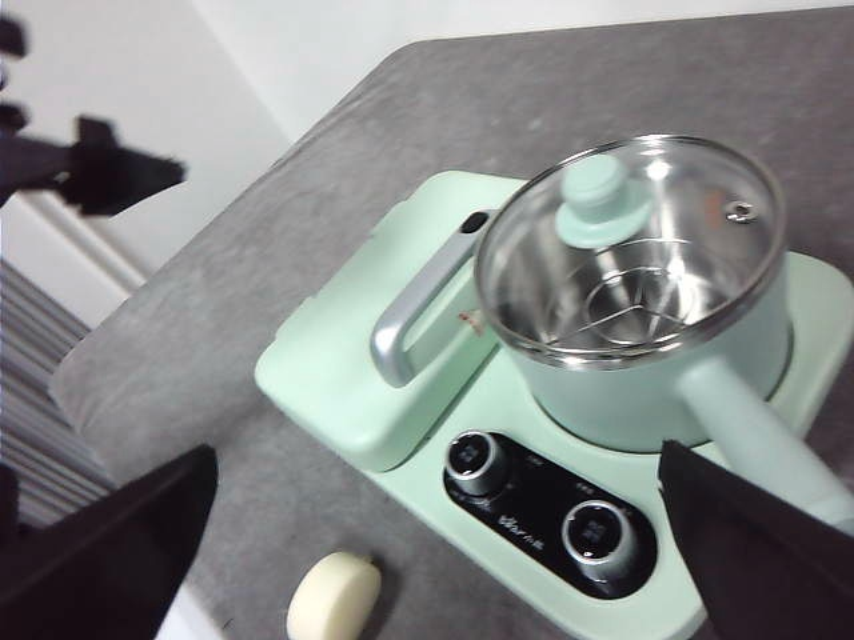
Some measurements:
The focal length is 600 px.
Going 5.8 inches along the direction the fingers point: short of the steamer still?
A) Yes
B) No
A
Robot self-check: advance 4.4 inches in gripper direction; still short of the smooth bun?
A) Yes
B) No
A
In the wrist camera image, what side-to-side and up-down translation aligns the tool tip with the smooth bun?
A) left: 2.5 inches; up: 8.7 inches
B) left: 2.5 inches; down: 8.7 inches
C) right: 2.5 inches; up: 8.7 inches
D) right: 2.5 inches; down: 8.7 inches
B
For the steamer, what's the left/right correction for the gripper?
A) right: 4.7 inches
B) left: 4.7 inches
A
